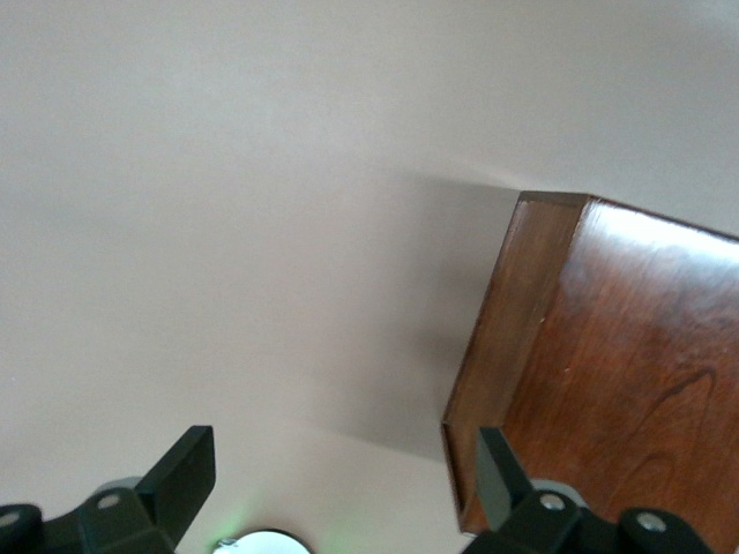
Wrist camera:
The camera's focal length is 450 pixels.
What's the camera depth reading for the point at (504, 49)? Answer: Around 54.1 cm.
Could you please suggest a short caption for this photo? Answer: Polished wooden object beside gripper fingers
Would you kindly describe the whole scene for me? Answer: A shiny, reddish-brown wooden object with angled sides is on the right, casting a soft shadow on a plain pale surface. Two black gripper fingers with visible screws reach in from the bottom corners. Between them, at the bottom edge, part of a bright white rounded shape can be seen.
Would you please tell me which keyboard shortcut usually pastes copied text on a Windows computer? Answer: Ctrl+V
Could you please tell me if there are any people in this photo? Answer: No, there aren't any.
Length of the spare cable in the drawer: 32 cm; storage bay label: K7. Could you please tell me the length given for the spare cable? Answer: The spare cable's length is given as 32 cm.
